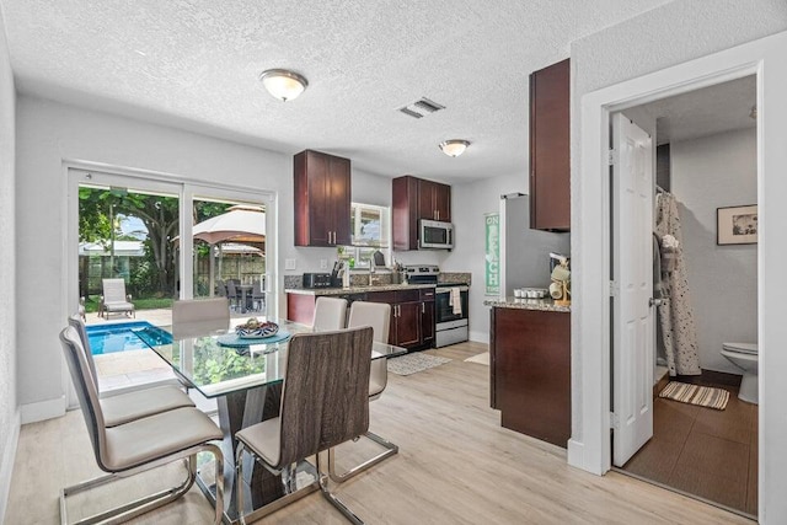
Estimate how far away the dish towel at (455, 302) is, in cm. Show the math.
Edges: (454, 287), (456, 314)
True span ≈ 40.6 cm
Span in the image = √((456 − 454)² + (314 − 287)²) = 27 px
Focal length ≈ 380 px
Distance from the camera = focal length × true span ÷ span in the image = 380 × 40.6 ÷ 27 = 571.4 cm
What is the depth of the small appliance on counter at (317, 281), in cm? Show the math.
Edges: (302, 280), (332, 281)
True span ≈ 36.3 cm
Span in the image = √((332 − 302)² + (281 − 280)²) = 30 px
Distance from the camera = focal length × true span ÷ span in the image = 380 × 36.3 ÷ 30 = 459.8 cm
